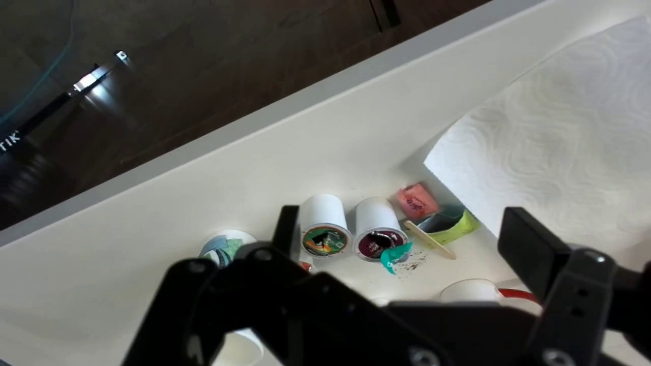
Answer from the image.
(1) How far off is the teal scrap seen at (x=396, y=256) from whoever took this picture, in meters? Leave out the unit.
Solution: 0.341
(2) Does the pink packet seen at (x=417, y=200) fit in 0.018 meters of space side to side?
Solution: No.
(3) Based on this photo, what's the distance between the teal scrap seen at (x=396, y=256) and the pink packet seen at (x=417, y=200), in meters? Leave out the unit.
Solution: 0.057
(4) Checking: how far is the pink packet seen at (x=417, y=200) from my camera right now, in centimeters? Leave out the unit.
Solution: 35.2
